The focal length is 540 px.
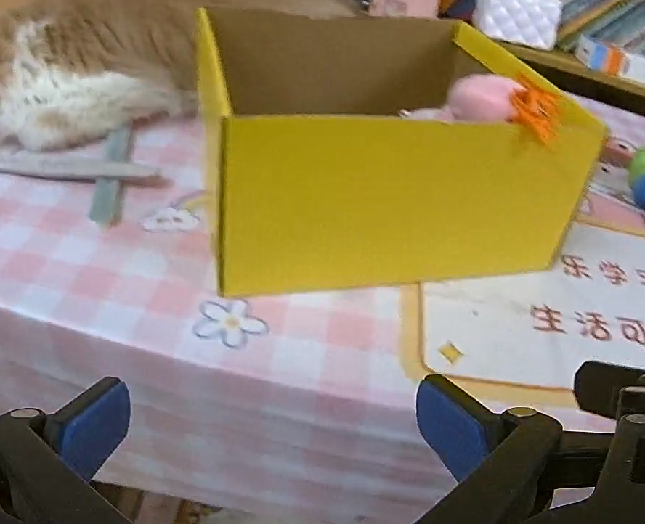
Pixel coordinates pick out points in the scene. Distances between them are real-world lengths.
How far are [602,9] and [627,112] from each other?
167 millimetres

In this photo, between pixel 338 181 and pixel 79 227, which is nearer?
pixel 338 181

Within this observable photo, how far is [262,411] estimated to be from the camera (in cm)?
28.4

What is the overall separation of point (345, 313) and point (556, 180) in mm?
156

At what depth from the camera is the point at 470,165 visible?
291 mm

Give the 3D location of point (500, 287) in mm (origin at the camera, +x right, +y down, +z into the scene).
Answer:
(121, 18, 354)

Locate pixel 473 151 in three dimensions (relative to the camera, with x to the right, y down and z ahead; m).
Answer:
(0.083, -0.060, 0.285)

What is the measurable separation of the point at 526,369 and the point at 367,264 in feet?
0.376

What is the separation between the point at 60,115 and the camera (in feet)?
1.324

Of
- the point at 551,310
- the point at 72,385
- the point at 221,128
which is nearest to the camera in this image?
the point at 221,128

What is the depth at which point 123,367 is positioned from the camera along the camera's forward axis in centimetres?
28.5

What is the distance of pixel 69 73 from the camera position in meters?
0.414

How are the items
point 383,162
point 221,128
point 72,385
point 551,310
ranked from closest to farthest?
point 221,128
point 383,162
point 72,385
point 551,310

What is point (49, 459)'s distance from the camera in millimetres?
75

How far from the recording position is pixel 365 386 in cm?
28.0

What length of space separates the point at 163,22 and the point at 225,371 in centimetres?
35.9

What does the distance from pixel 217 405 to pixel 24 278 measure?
0.145 metres

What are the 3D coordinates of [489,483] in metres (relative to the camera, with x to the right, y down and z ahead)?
(0.026, 0.034, 0.075)

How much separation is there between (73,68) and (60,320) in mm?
254

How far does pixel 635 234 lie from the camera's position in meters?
0.438

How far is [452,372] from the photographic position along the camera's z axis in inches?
11.59

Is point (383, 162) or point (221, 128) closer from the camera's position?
point (221, 128)

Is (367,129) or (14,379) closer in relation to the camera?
(367,129)
